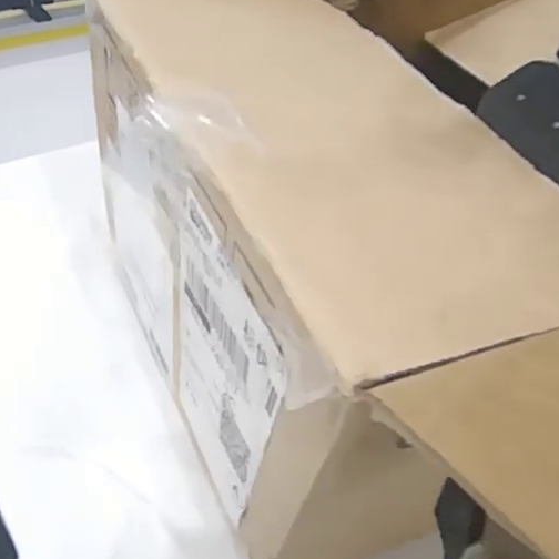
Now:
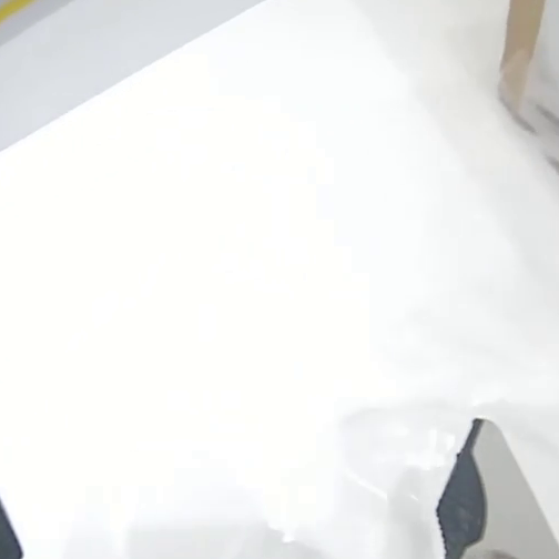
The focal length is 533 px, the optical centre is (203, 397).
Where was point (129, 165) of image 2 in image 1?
out of view
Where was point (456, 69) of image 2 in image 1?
[96, 240]
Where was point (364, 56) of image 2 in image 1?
[43, 221]
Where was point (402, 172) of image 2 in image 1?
[46, 299]
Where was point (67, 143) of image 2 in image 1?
out of view
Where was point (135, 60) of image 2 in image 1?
out of view
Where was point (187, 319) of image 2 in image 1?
out of view
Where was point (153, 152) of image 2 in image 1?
out of view
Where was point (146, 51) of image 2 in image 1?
out of view
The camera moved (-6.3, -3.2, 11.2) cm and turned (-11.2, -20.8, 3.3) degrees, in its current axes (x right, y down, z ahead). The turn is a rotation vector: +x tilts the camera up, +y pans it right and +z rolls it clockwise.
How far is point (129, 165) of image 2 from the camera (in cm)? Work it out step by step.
In image 1: out of view, so can't triangulate
Depth ≈ 25.9 cm
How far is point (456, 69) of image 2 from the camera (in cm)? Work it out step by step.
In image 1: (96, 240)
Lens distortion: too large to triangulate
Depth ≈ 22.5 cm
